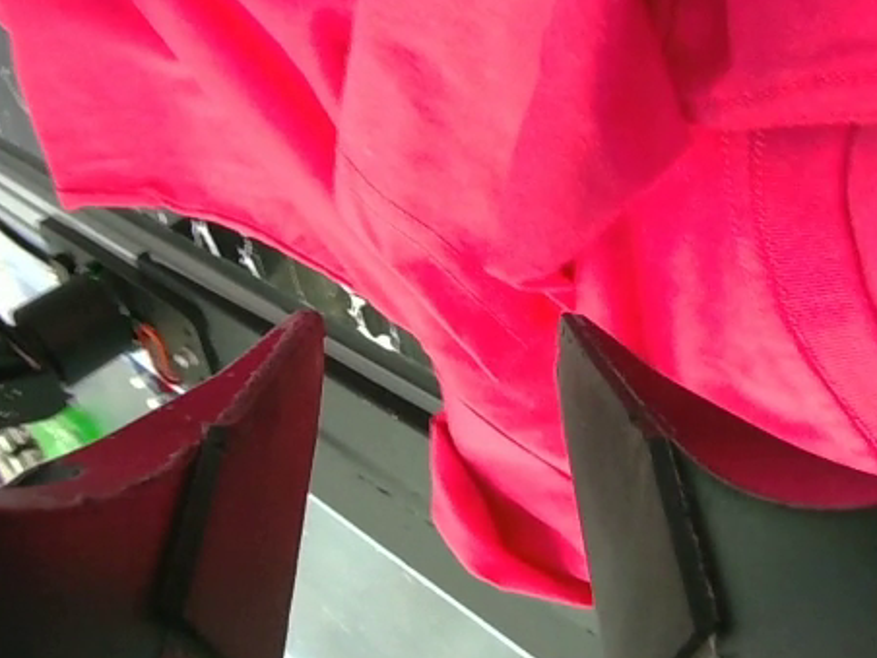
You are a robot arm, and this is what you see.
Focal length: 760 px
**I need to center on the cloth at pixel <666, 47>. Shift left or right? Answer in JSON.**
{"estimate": "right"}

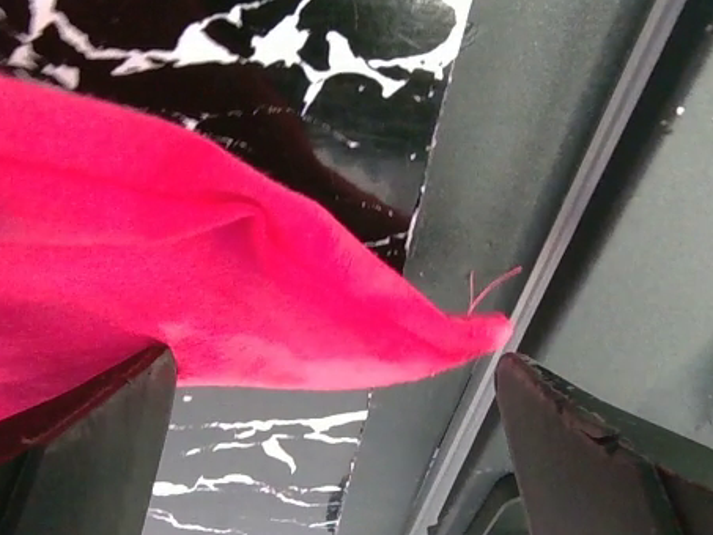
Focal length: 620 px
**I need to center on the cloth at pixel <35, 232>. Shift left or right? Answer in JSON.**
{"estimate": "left"}

